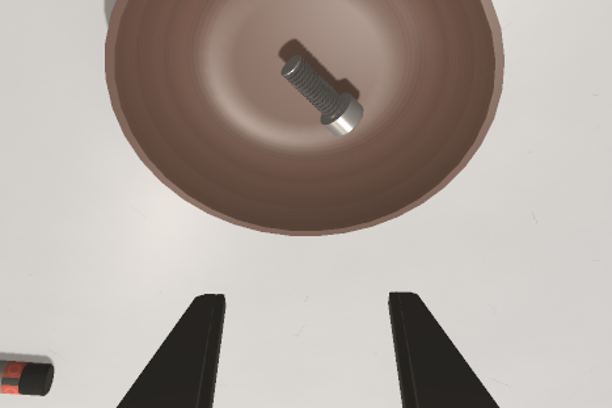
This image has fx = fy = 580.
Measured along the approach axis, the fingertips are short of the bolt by 4 inches.
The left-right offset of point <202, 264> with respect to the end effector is 2 inches left.
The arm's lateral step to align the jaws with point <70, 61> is 3 inches left.
